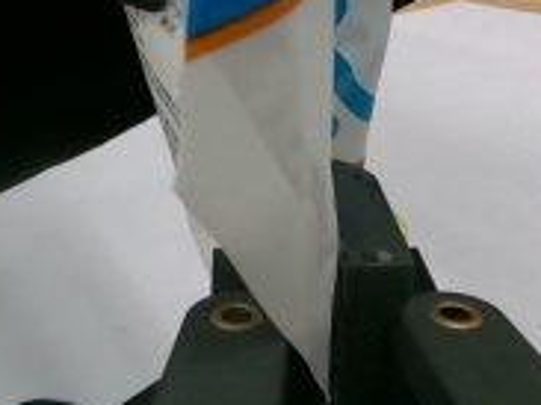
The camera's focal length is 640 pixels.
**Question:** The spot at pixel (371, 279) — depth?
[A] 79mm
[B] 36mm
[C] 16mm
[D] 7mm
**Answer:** [A] 79mm

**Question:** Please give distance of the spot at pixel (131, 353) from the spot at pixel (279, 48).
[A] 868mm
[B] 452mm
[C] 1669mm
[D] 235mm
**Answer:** [D] 235mm

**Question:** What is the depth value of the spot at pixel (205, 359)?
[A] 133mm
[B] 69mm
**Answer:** [B] 69mm

